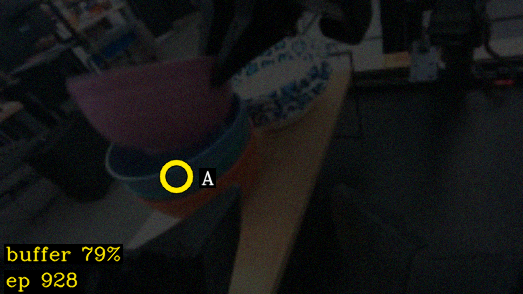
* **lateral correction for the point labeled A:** left
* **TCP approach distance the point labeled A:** 9.7 cm
